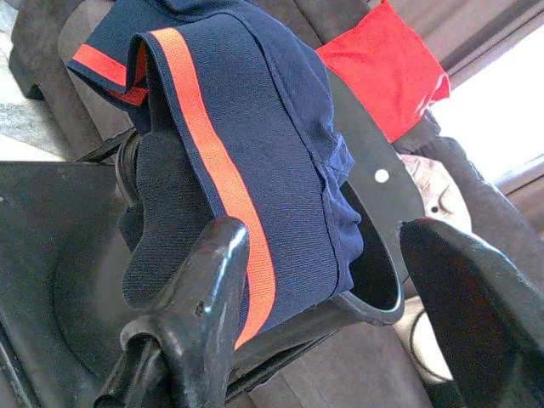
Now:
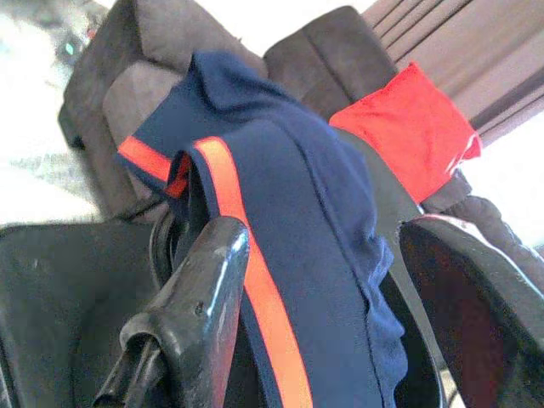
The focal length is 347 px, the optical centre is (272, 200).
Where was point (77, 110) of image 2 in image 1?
[30, 55]
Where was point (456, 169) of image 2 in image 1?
[426, 110]
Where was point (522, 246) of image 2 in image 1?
[484, 182]
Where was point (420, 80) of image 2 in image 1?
[391, 18]
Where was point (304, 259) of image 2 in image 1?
[263, 144]
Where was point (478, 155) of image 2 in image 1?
[447, 96]
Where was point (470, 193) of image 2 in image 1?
[438, 134]
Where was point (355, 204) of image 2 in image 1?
[314, 99]
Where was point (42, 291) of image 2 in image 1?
[11, 223]
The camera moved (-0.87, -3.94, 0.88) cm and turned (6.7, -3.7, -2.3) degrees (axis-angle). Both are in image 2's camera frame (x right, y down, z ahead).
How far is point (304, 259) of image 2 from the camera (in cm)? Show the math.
Same point in image 1: (263, 144)
Lens distortion: small
With the camera's turn undone = (263, 144) rotated by (-6.7, 3.7, 2.3) degrees = (287, 185)
Shift in y = 185 - 259 = -74 px
Pixels from centre = 185 - 200 = -15 px
Depth = (focal length * move down - pixels from centre * move ahead) / shift = (347 * (-3.94) - (-15) * 0.88) / (-74) = (-1367.18 - (-13.2)) / (-74) = -1353.98 / (-74) = 18.3 cm
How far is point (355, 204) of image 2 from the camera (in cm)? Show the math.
Same point in image 1: (314, 99)
Lens distortion: small
With the camera's turn undone = (314, 99) rotated by (-6.7, 3.7, 2.3) degrees = (339, 143)
Shift in y = 143 - 204 = -61 px
Pixels from centre = 143 - 200 = -57 px
Depth = (focal length * move down - pixels from centre * move ahead) / shift = (347 * (-3.94) - (-57) * 0.88) / (-61) = (-1367.18 - (-50.16)) / (-61) = -1317.02 / (-61) = 21.6 cm
